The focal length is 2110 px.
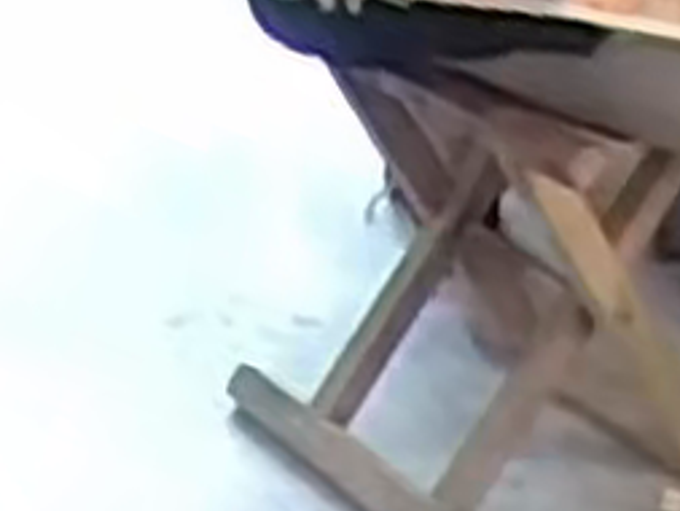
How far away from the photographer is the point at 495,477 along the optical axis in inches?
62.23

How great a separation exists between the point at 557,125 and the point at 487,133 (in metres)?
0.068

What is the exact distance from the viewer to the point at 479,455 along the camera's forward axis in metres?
1.598

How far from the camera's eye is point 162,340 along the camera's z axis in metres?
1.840

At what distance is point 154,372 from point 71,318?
15.7cm

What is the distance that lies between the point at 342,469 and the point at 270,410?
79mm

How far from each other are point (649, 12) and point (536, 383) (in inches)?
19.33

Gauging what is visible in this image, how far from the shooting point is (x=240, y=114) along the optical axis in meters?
1.820

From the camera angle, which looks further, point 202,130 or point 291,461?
point 202,130

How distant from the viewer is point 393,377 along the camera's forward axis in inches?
68.80

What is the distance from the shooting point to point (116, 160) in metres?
1.869

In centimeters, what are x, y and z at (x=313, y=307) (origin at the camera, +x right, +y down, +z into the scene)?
(-2.3, 4.6, 190.0)

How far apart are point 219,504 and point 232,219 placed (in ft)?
1.328

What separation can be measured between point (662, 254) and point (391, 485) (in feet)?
1.805

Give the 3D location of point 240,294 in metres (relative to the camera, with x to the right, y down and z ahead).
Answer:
(-0.087, 0.034, 1.881)

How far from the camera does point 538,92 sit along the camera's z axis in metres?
1.320

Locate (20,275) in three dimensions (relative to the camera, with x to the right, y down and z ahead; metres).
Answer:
(-0.286, 0.017, 1.947)

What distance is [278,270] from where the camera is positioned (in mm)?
1881

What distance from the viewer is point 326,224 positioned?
1855 mm
